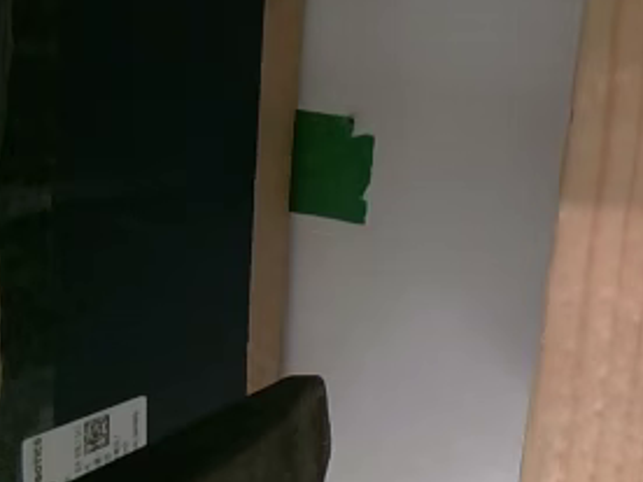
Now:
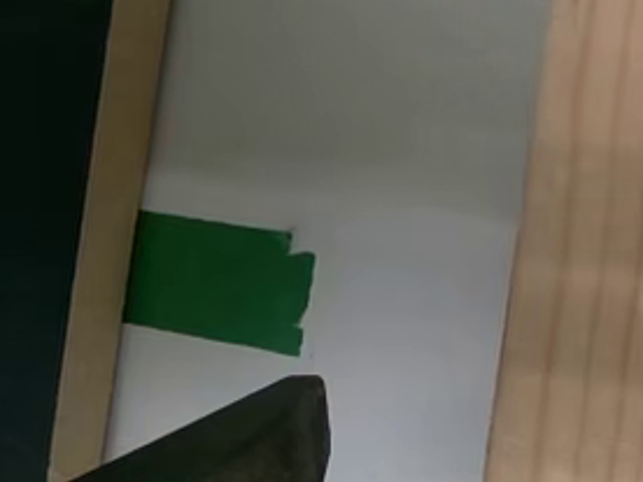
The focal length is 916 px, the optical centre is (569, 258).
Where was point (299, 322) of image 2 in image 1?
[363, 195]
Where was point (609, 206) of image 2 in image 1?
[641, 111]
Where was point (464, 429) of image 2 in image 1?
[509, 286]
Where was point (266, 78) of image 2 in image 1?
out of view
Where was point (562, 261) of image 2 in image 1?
[603, 156]
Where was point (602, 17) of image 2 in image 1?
out of view
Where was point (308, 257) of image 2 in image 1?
[368, 139]
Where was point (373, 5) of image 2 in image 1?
out of view
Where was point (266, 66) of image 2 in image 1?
out of view
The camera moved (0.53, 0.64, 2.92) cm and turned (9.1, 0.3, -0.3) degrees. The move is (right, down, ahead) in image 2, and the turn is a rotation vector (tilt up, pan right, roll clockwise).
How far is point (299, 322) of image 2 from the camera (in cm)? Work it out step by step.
Same point in image 1: (363, 195)
Lens distortion: small
Without the rotation = (363, 195) rotated by (-9.1, -0.3, 0.3) degrees = (358, 340)
Shift in x = 358 - 299 = 59 px
Pixels from centre = 358 - 569 = -211 px
Depth = (focal length × move right - pixels from centre × move ahead) / shift = (916 × 0.53 - (-211) × 2.92) / 59 = (485.48 - (-616.12)) / 59 = 1101.6 / 59 = 18.7 cm
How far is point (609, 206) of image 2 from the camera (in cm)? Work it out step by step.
Same point in image 1: (641, 111)
Lens distortion: small
Without the rotation = (641, 111) rotated by (-9.1, -0.3, 0.3) degrees = (636, 258)
Shift in y = 258 - 206 = 52 px
Pixels from centre = 258 - 258 = 0 px
Depth = (focal length × move down - pixels from centre × move ahead) / shift = (916 × 0.64 - 0 × 2.92) / 52 = (586.24 - 0) / 52 = 586.24 / 52 = 11.3 cm
